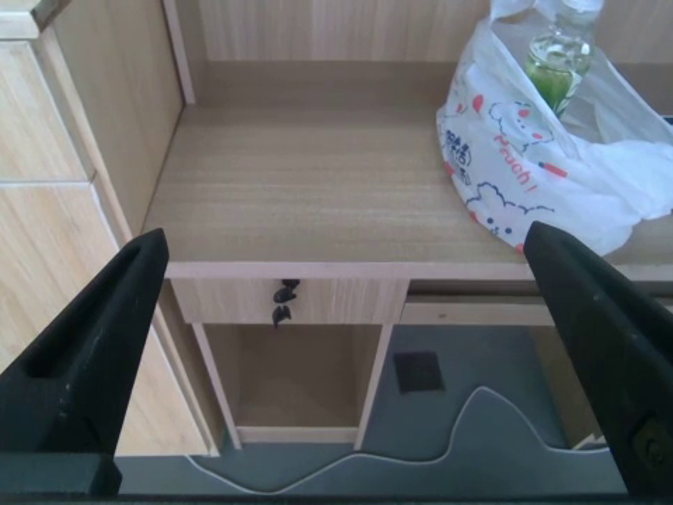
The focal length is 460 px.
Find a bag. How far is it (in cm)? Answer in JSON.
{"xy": [526, 155], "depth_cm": 44.1}
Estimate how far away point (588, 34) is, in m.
0.54
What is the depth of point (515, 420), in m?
0.99
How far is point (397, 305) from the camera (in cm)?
54.7
